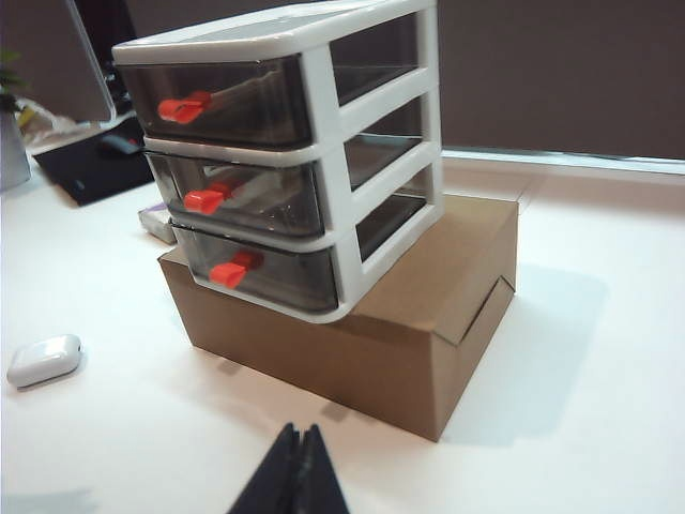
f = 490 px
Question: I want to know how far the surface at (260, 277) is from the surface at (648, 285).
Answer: 338 mm

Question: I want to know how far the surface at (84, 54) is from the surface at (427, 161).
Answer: 1098 mm

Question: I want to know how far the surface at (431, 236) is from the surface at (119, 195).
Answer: 618 mm

